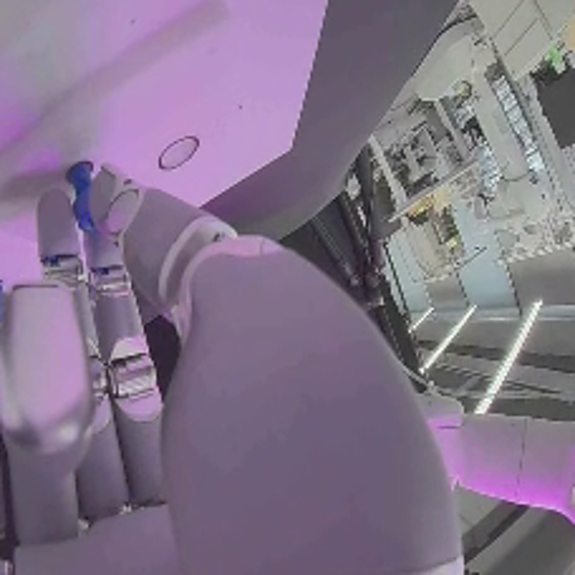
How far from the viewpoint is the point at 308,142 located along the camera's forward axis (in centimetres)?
28.6

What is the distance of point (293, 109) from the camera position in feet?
0.694

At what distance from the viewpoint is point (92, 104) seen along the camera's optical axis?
95 mm

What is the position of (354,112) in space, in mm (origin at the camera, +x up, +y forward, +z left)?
(122, 291, -63)

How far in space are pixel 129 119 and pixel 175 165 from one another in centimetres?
5.4

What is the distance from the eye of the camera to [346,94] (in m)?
0.245

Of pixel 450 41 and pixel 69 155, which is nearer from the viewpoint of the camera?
pixel 69 155

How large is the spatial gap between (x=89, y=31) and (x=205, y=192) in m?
0.164

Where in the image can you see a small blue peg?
[81, 190]

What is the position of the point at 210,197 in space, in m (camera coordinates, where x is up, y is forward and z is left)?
(0.056, 0.253, 0.058)

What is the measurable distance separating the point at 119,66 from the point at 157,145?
0.054m

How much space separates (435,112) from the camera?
10.153 feet

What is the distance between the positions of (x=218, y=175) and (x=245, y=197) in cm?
9.2

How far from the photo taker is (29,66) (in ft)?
0.217

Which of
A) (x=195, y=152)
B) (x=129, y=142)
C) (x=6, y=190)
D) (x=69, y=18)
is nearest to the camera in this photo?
(x=69, y=18)

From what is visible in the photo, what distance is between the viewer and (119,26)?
0.079 meters

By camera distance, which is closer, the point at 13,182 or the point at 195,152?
the point at 13,182

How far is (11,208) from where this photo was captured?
10.6 centimetres
